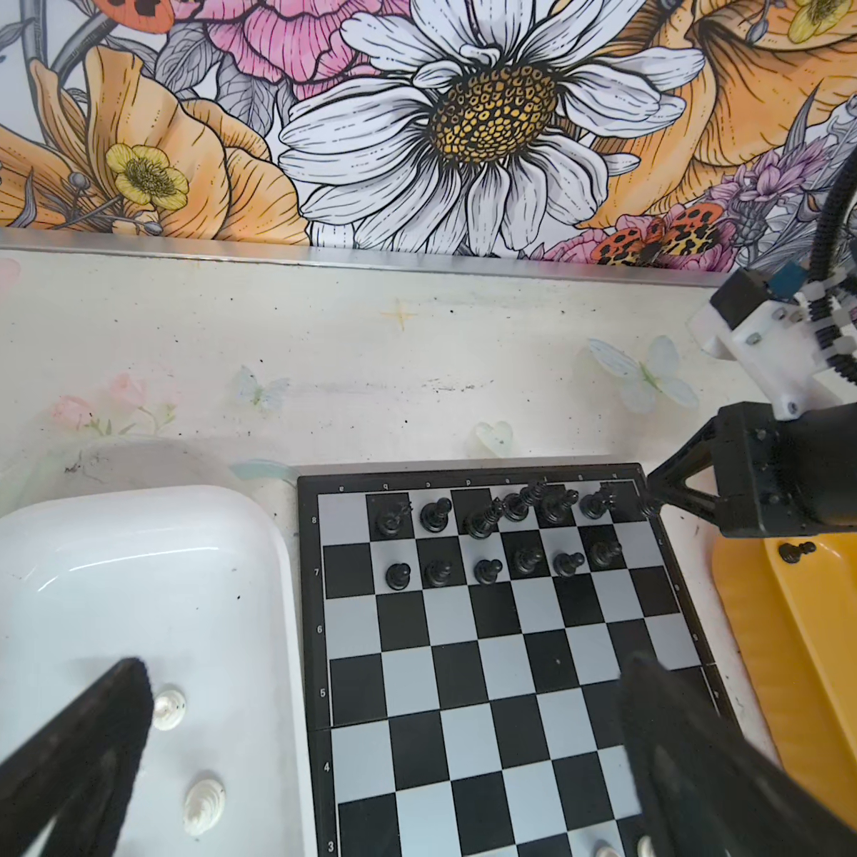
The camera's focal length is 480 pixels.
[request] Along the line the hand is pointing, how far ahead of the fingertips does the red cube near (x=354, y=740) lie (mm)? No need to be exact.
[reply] I can't find the red cube in this picture.
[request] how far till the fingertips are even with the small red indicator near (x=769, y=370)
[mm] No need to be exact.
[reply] I don't see any small red indicator in this image.
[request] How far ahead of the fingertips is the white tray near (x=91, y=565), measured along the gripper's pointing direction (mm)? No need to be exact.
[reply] ~163 millimetres
